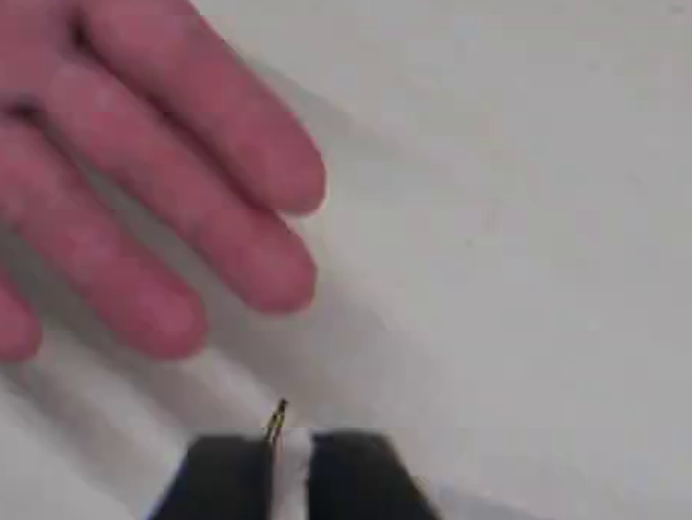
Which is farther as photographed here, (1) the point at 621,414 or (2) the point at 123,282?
(1) the point at 621,414

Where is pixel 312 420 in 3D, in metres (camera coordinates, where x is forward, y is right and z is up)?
(0.345, -0.009, -0.041)

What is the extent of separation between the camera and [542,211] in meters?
0.36

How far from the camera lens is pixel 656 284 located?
35.5cm

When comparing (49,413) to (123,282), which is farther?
(49,413)

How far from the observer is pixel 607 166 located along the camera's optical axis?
36.8cm

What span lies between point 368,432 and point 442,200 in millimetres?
67

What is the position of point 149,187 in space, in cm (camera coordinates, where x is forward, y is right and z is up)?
(25.8, -3.8, 1.4)

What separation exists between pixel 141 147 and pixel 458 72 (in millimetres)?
147

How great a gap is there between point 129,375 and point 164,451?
0.074 ft

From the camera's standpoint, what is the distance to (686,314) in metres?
0.35

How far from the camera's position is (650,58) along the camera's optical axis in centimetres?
38.0

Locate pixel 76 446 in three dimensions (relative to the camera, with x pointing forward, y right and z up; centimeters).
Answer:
(34.5, -6.9, -4.8)

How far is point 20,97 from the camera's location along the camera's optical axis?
0.836 feet

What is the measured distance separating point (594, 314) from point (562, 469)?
41mm

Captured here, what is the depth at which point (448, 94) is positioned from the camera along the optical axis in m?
0.38

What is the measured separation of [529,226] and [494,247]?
0.01m

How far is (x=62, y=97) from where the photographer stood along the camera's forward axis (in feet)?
0.83

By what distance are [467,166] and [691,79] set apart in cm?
6.6

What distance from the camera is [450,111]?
0.38 metres
